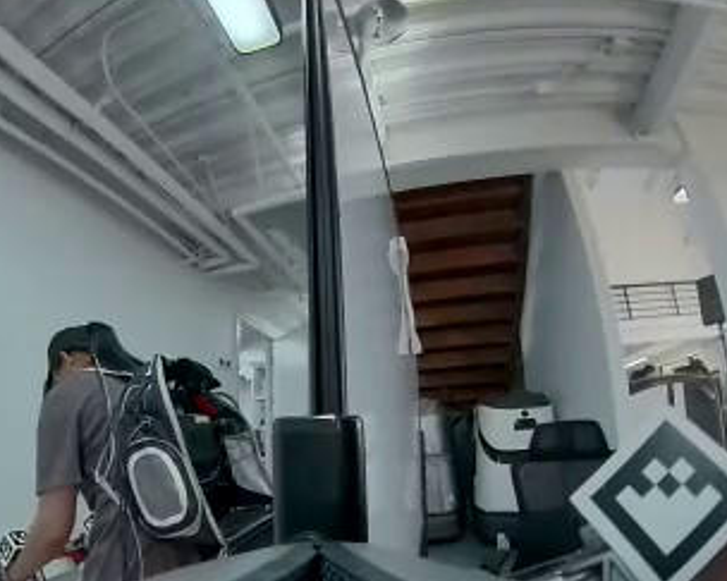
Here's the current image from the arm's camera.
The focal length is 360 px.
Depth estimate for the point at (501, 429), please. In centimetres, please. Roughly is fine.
Somewhere near 233cm.
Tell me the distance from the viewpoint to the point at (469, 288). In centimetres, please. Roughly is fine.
About 297cm from the camera.
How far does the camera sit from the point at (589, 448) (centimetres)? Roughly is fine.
Roughly 135cm.
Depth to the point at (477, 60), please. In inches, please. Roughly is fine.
About 71in from the camera.
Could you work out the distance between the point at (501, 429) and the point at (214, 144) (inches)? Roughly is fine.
~106in
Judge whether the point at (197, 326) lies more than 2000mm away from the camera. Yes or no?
yes
